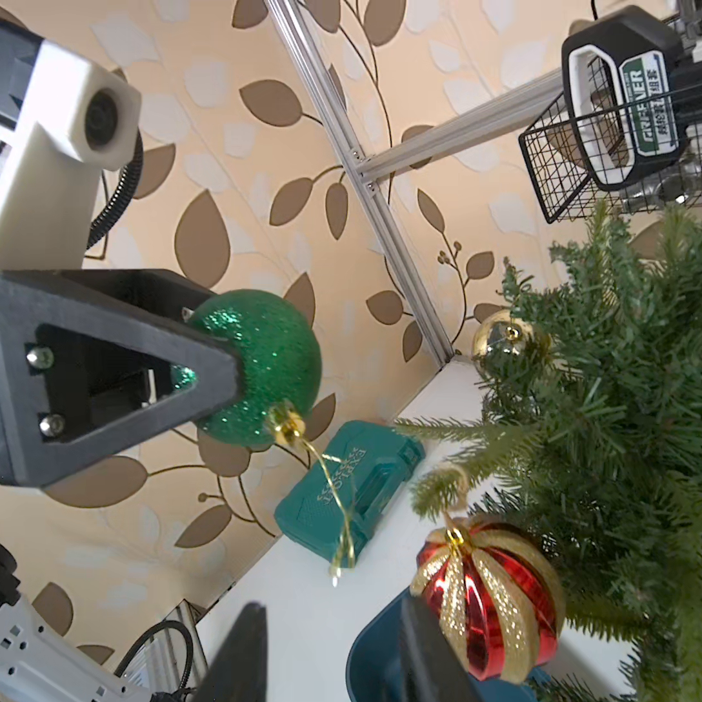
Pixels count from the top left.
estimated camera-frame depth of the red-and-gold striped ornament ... 0.207m
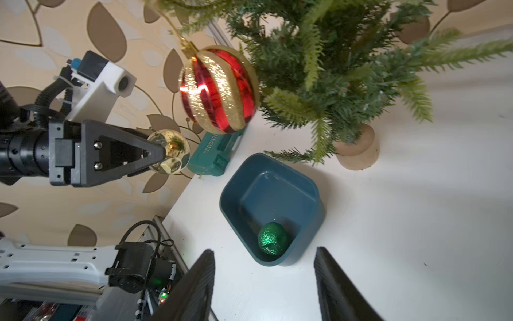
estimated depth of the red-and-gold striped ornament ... 0.151m
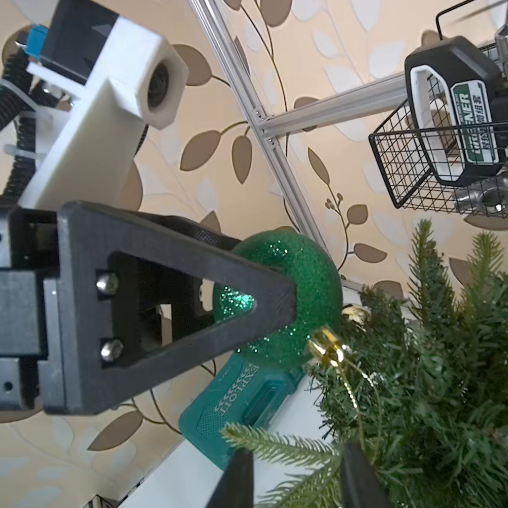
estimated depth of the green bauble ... 0.141m
